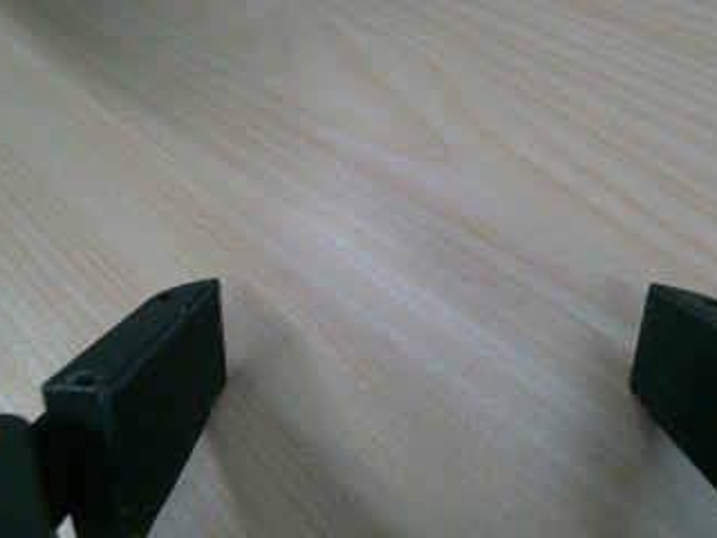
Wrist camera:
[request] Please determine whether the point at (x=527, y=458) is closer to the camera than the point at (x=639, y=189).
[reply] Yes
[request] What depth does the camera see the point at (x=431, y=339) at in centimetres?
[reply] 10.5 cm
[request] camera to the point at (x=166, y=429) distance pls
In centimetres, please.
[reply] 6.7 cm
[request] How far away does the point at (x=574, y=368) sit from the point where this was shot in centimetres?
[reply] 10.1 cm
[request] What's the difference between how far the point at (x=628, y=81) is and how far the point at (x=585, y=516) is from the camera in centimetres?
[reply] 5.3 cm
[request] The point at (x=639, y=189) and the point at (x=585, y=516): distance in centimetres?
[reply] 8.0 cm
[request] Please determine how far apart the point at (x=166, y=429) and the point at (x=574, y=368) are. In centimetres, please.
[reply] 7.9 cm
